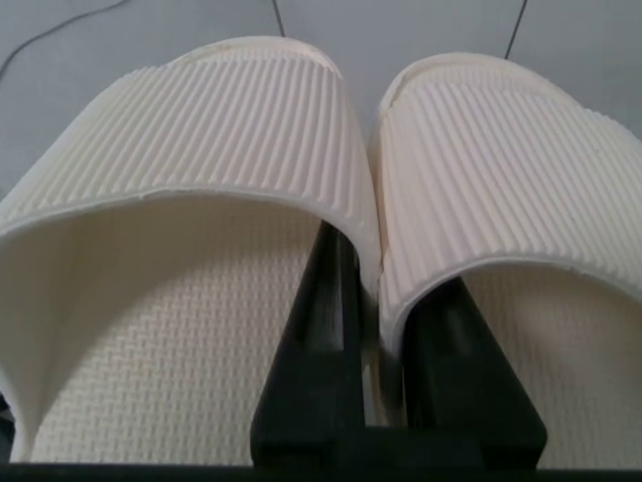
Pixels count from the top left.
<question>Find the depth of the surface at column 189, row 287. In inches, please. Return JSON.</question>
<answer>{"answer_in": 4.9}</answer>
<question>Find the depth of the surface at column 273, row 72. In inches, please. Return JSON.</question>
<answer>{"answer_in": 5.2}</answer>
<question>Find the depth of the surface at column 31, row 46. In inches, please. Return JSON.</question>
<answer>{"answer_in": 37.1}</answer>
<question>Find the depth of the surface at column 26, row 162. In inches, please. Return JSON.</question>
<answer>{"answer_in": 32.8}</answer>
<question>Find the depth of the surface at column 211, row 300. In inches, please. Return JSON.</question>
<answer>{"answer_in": 4.8}</answer>
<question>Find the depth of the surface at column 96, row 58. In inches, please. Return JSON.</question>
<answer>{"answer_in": 35.4}</answer>
